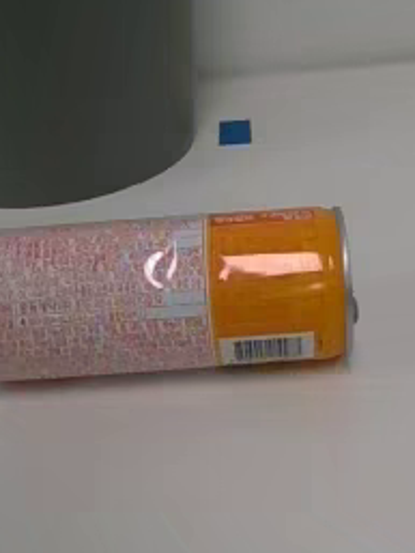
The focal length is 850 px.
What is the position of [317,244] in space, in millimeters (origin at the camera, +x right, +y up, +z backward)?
(36, 11, -272)

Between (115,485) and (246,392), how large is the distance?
0.06 m

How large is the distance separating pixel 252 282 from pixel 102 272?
0.159ft

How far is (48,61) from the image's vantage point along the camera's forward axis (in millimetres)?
386

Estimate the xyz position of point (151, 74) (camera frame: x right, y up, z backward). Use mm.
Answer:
(-28, 102, -421)

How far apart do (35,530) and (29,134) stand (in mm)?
215

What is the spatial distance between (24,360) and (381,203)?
0.636ft

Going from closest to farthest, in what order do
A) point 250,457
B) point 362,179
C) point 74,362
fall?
point 250,457 → point 74,362 → point 362,179

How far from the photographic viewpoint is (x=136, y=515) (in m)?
0.25

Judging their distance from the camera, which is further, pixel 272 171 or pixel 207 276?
pixel 272 171

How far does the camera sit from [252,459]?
0.857ft

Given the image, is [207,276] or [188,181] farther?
[188,181]

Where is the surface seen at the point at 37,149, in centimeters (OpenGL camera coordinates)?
(-8.1, 6.2, -41.0)

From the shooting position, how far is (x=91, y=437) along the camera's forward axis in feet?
0.91

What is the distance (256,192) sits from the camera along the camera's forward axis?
42.0cm

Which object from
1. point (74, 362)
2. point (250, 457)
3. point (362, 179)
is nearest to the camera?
point (250, 457)

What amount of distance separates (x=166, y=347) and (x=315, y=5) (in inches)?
13.91

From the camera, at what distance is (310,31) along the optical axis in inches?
22.14

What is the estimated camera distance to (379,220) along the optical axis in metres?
0.38

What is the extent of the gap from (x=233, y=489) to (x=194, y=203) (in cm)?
19.3

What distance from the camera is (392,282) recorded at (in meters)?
0.34

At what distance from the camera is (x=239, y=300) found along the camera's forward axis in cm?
27.0

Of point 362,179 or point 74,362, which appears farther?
point 362,179
